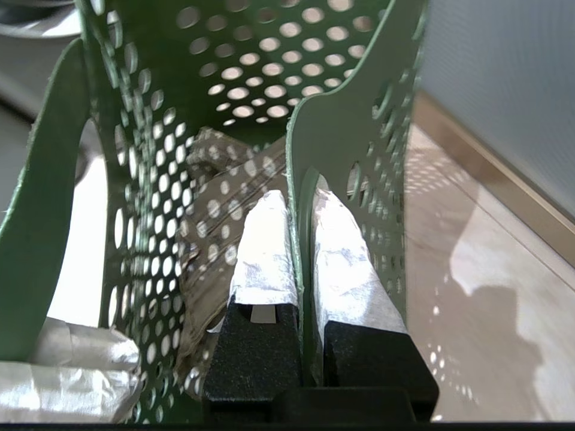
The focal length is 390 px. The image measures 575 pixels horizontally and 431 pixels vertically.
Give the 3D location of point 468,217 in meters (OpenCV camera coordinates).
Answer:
(0.355, 0.004, 0.782)

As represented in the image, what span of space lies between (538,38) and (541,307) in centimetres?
48.9

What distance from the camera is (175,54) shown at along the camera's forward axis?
274mm

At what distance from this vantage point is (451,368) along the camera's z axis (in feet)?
2.327

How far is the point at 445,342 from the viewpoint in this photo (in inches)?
29.02

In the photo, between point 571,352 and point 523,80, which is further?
point 571,352

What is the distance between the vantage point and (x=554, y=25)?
0.408 meters

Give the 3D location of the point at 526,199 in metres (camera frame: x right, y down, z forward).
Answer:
(0.432, -0.029, 0.723)

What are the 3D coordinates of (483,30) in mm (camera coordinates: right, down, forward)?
(228, -216, 462)

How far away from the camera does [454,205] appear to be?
0.791 metres

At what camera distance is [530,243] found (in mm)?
743

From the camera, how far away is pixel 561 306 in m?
0.703

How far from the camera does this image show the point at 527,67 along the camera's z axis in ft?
1.531

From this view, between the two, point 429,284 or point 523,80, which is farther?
point 429,284

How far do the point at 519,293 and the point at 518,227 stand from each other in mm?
125

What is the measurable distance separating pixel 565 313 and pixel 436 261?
0.737 ft

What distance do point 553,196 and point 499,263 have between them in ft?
0.502

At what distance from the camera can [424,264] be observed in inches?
30.59

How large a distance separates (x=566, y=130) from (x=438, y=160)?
0.303 metres

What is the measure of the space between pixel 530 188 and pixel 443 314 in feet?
0.896
